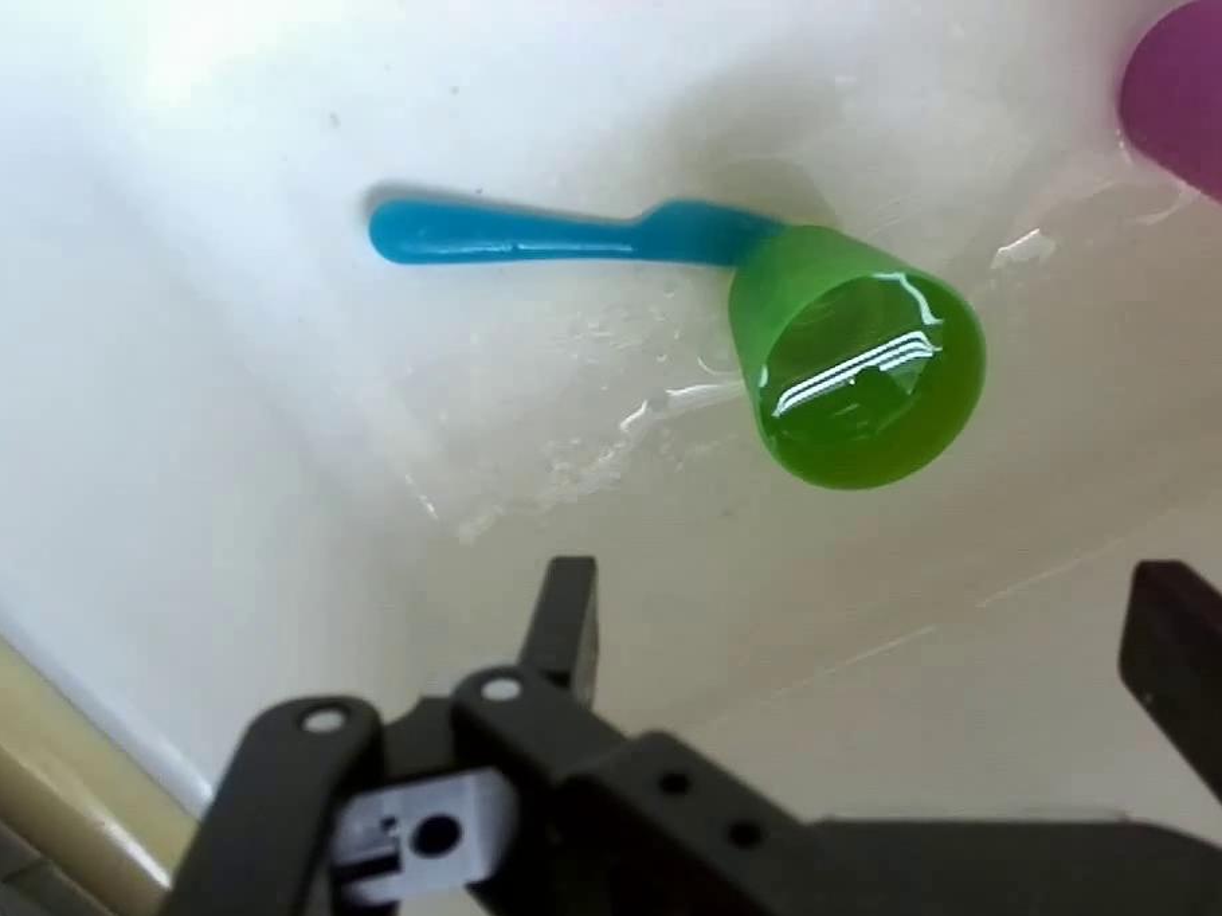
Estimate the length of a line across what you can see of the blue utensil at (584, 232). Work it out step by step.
Physical span ≈ 14.4 cm
Opposite edges: (369, 230), (771, 235)
Span in pixels = √((771 - 369)² + (235 - 230)²) = 402 px
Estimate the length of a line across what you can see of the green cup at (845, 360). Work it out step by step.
Physical span ≈ 7.6 cm
Opposite edges: (790, 471), (895, 260)
Span in pixels = √((895 - 790)² + (471 - 260)²) = 236 px
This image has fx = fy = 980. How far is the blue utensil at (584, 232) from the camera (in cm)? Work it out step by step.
Depth = focal length × physical span / span in pixels = 980 × 14.4 / 402 = 35.1 cm
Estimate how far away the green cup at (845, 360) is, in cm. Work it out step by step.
Depth = focal length × physical span / span in pixels = 980 × 7.6 / 236 = 31.6 cm
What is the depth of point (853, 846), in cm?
8.8
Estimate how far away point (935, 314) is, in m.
0.32
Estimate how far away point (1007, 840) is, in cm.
9.3
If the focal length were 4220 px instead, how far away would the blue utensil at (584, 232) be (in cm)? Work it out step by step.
Depth = focal length × physical span / span in pixels = 4220 × 14.4 / 402 = 151.2 cm
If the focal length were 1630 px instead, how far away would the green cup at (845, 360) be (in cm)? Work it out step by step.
Depth = focal length × physical span / span in pixels = 1630 × 7.6 / 236 = 52.5 cm
